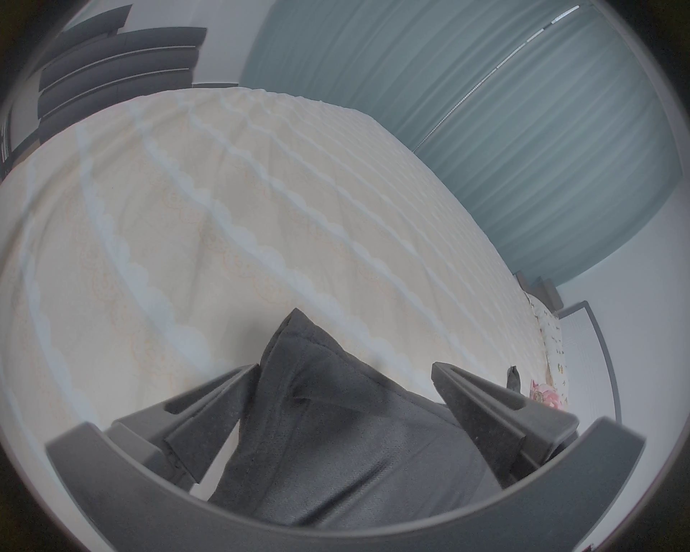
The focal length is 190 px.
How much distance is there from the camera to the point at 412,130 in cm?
97.6

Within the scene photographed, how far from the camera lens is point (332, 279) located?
15.4cm

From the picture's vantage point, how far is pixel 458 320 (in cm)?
24.3

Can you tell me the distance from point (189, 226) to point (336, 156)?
0.266 meters

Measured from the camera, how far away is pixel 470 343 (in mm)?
234

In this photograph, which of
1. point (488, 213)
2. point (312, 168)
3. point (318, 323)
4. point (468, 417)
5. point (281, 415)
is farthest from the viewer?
point (488, 213)

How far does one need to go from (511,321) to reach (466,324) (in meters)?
0.395

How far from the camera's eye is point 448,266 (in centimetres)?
31.2

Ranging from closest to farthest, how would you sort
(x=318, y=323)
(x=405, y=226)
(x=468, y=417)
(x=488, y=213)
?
(x=468, y=417)
(x=318, y=323)
(x=405, y=226)
(x=488, y=213)

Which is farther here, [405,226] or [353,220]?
[405,226]

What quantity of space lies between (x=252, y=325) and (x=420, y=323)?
16.3 cm

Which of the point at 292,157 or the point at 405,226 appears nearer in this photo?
the point at 292,157

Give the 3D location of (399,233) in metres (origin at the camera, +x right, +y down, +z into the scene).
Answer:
(0.079, -0.061, 0.258)

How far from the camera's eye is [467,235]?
0.552 meters

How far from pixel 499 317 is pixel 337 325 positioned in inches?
18.34

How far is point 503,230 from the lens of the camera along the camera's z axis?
1.115m

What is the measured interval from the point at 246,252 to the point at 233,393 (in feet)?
0.300

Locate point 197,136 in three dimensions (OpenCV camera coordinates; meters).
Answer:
(-0.164, -0.156, 0.144)

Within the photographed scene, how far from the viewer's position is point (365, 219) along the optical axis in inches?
8.99

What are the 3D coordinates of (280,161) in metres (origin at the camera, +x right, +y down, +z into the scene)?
(-0.076, -0.137, 0.197)

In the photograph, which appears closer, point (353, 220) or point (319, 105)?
point (353, 220)

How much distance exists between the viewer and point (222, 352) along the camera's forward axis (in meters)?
0.087

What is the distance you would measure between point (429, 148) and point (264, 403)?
1.430 meters
